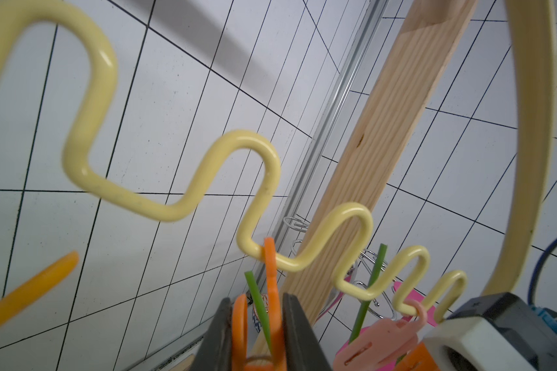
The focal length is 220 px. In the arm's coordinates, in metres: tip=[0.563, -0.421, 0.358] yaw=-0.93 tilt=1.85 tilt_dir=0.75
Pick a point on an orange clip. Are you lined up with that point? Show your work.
Orange clip: at (239, 346)
Going straight down, the gripper lands at: (255, 305)
Gap right in the picture ≈ -0.006 m
Gap up in the picture ≈ -0.022 m
Picture right, in the arm's axes = (cos(yaw), sin(yaw)) = (cos(-0.93), sin(-0.93)) = (0.598, -0.802)
Picture up, in the arm's axes = (-sin(yaw), cos(yaw)) = (0.802, 0.598)
Move = gap right × picture right + gap up × picture up = -0.006 × (0.598, -0.802) + (-0.022) × (0.802, 0.598) = (-0.021, -0.008) m
Target = tip + move = (0.563, -0.421) + (-0.021, -0.008) = (0.542, -0.429) m
Distance to move = √((-0.021)² + (-0.008)²) = 0.022 m
Lined up (within 0.02 m)? 0.022 ≥ 0.02, so no
